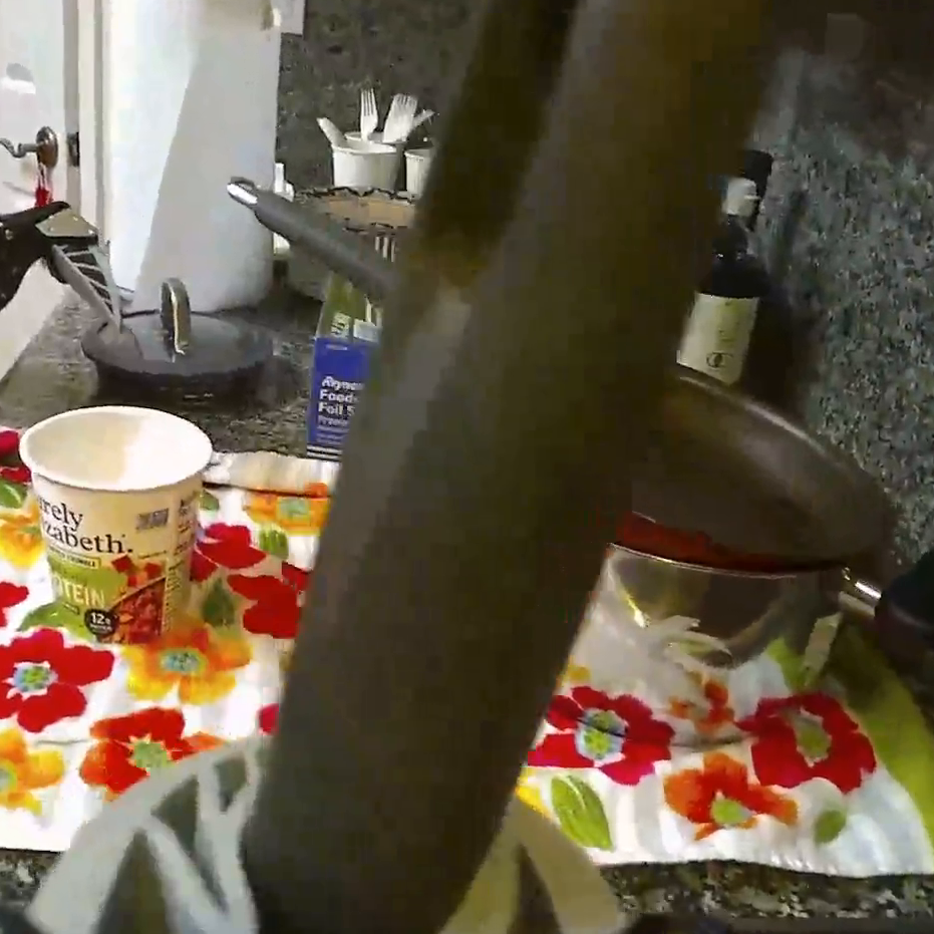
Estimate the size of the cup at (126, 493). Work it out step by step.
True size ≈ 12.1 cm
Opposite edges: (105, 406), (161, 636)
Size in the image = √((161 - 105)² + (636 - 406)²) = 237 px
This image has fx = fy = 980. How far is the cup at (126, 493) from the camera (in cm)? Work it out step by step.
Depth = focal length × true size / size in the image = 980 × 12.1 / 237 = 50.0 cm
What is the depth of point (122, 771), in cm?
39.9
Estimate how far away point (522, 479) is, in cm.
7.0
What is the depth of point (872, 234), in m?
0.633
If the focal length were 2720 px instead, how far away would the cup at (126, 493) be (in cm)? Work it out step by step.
Depth = focal length × true size / size in the image = 2720 × 12.1 / 237 = 138.9 cm
